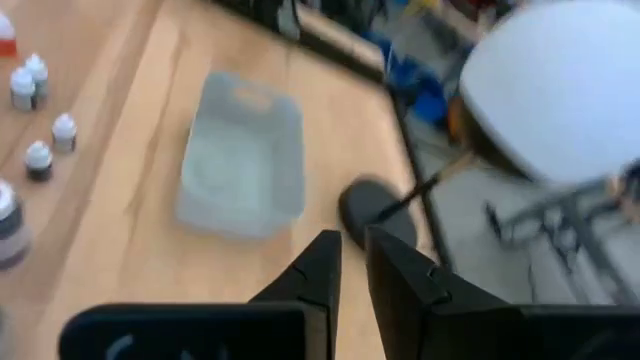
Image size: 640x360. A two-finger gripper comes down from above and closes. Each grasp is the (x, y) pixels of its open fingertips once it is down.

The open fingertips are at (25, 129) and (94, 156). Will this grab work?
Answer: Yes

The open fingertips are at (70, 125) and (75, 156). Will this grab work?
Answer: Yes

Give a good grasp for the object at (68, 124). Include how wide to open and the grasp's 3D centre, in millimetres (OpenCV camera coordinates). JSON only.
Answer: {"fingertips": [[41, 141], [84, 142]], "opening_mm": 34, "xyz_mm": [-263, -40, 328]}

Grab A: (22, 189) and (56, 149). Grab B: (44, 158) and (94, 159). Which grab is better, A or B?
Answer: A

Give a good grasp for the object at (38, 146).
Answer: [[9, 168], [66, 167]]

